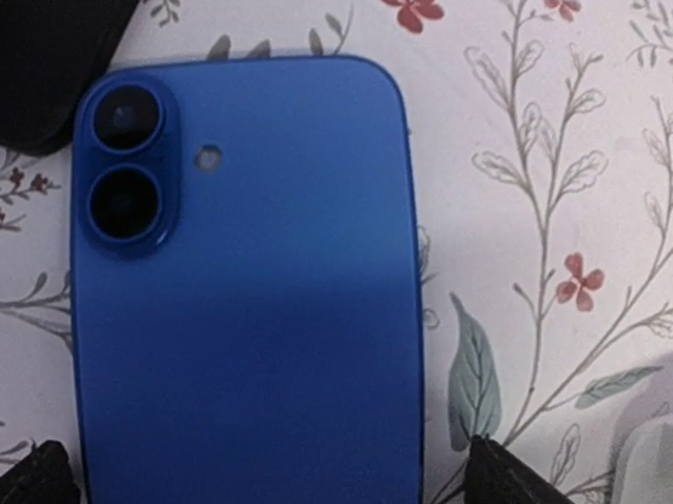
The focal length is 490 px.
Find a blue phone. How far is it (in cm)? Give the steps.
Location: (247, 284)
Endpoints: (75, 323), (421, 315)
Apparent size = √((421 − 75)² + (323 − 315)²) = 346 px
True size ≈ 7.1 cm
Distance = focal length × true size / apparent size = 490 × 7.1 / 346 = 10.1 cm
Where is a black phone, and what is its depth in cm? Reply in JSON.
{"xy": [16, 13], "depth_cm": 10.6}
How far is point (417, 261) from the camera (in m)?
0.096
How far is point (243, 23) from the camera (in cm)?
10.8
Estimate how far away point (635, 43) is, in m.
0.106
